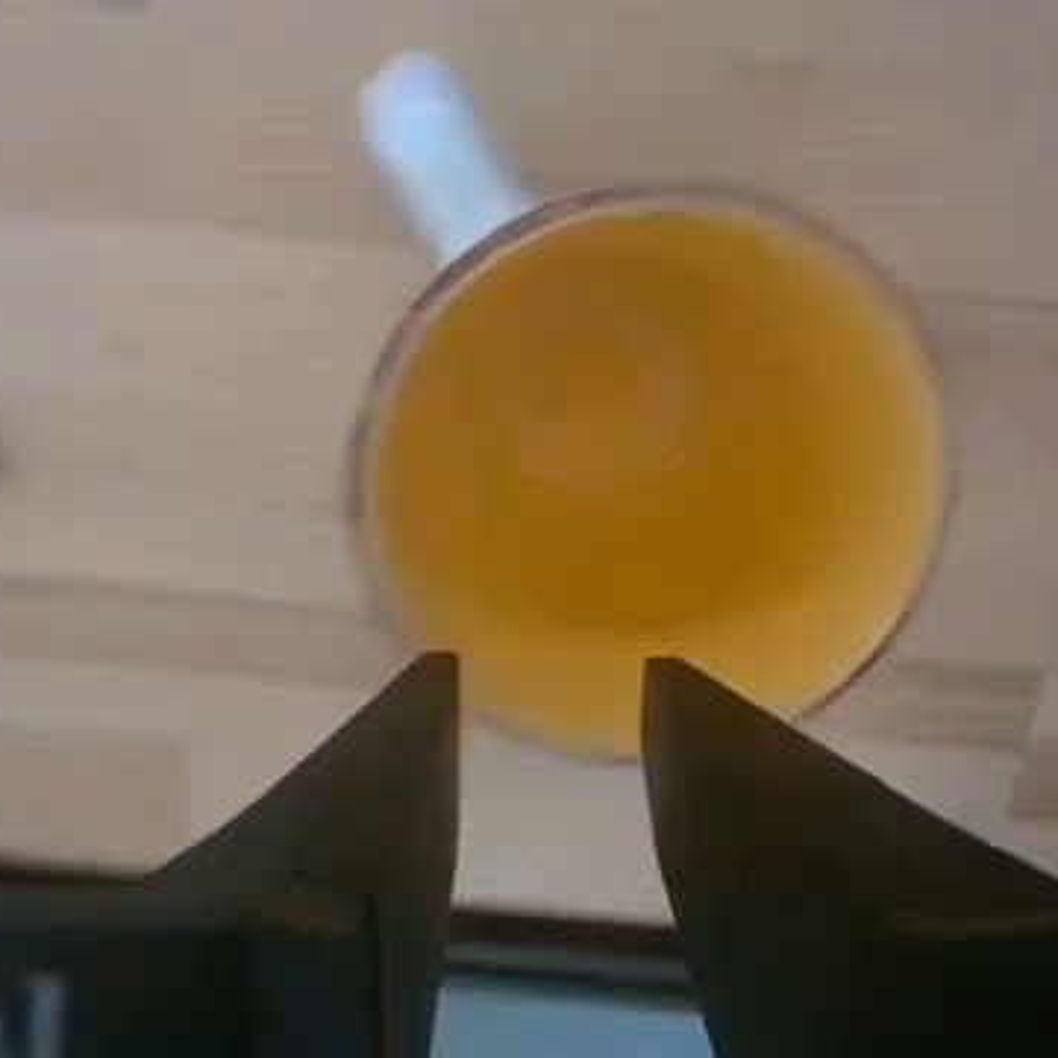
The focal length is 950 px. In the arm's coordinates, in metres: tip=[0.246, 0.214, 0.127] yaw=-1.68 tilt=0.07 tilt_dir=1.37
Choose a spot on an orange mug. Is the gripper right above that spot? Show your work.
Orange mug: pixel (653, 465)
Going straight down, the gripper lands at: (547, 419)
Offset right in the picture ≈ 0.026 m
Offset up in the picture ≈ -0.010 m
Picture right, in the arm's axes = (cos(yaw), sin(yaw)) = (cos(-1.68), sin(-1.68)) = (-0.109, -0.994)
Picture up, in the arm's axes = (-sin(yaw), cos(yaw)) = (0.994, -0.109)
Move = offset right · picture right + offset up · picture up = 0.026 · (-0.109, -0.994) + (-0.010) · (0.994, -0.109) = (-0.013, -0.025) m
Goal = tip + move = (0.246, 0.214) + (-0.013, -0.025) = (0.233, 0.189) m
Distance to move = √((-0.013)² + (-0.025)²) = 0.028 m
Lined up (within 0.02 m)? 0.028 ≥ 0.02, so no
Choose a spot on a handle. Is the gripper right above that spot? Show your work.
Handle: pixel (451, 177)
Going straight down, the gripper lands at: (547, 419)
Offset right in the picture ≈ -0.017 m
Offset up in the picture ≈ 0.055 m
Picture right, in the arm's axes = (cos(yaw), sin(yaw)) = (cos(-1.68), sin(-1.68)) = (-0.109, -0.994)
Picture up, in the arm's axes = (-sin(yaw), cos(yaw)) = (0.994, -0.109)
Move = offset right · picture right + offset up · picture up = -0.017 · (-0.109, -0.994) + 0.055 · (0.994, -0.109) = (0.057, 0.011) m
Goal = tip + move = (0.246, 0.214) + (0.057, 0.011) = (0.303, 0.225) m
Distance to move = √(0.057² + 0.011²) = 0.058 m
Lined up (within 0.02 m)? 0.058 ≥ 0.02, so no
